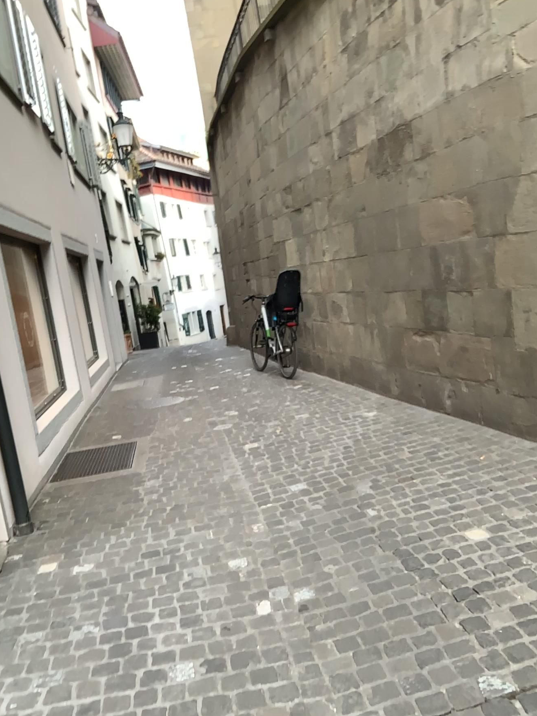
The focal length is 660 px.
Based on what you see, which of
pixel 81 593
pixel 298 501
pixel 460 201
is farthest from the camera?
pixel 460 201

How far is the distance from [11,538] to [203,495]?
1.21 m

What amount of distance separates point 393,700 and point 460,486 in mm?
1771

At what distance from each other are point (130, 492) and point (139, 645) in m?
2.07

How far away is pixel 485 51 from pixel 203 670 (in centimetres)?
398

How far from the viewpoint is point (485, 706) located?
2067 millimetres

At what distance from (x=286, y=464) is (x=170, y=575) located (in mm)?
1653

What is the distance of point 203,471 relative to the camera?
4.96 metres

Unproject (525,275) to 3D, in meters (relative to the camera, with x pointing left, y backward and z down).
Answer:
(-1.61, -4.10, -0.52)

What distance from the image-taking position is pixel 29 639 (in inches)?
111

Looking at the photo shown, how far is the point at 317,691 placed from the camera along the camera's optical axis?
7.46 ft

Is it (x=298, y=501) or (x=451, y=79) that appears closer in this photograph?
(x=298, y=501)

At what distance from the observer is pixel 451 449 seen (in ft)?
14.5

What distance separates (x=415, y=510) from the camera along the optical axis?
11.6 feet

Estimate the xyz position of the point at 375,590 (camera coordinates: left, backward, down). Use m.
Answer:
(-0.46, -2.84, 1.01)

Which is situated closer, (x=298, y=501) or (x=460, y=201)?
(x=298, y=501)

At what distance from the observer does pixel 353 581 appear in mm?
2955

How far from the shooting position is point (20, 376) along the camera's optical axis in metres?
4.85

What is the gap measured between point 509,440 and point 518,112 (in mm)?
2091

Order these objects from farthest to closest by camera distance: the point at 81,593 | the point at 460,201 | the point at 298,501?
the point at 460,201 → the point at 298,501 → the point at 81,593

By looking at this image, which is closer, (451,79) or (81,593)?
(81,593)

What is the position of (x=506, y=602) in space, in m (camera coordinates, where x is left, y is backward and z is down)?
(-0.94, -2.57, 0.96)

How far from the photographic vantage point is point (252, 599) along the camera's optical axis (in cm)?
293
